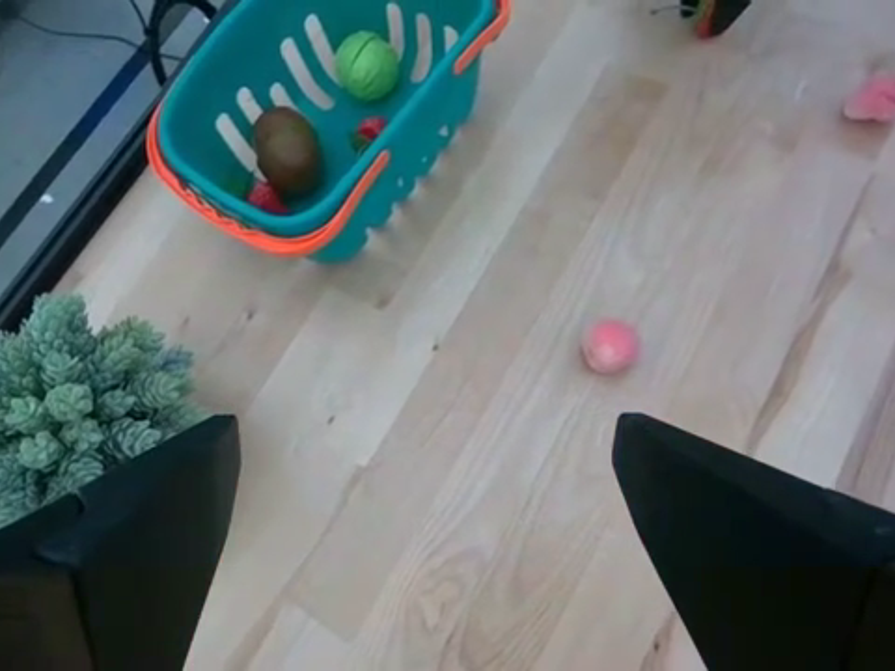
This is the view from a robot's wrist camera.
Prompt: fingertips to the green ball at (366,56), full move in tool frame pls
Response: 2.0 cm to the left / 10.2 cm up / 39.8 cm forward

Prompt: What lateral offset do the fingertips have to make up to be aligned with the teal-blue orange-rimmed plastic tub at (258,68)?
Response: 9.8 cm to the left

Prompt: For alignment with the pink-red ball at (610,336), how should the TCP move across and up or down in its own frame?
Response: 12.8 cm to the right / 6.5 cm down

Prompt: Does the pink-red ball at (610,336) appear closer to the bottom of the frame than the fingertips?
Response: no

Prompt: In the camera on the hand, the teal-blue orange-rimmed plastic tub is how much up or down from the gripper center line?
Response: 9.3 cm up

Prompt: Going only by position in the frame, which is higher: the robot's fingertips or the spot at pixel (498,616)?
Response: the robot's fingertips

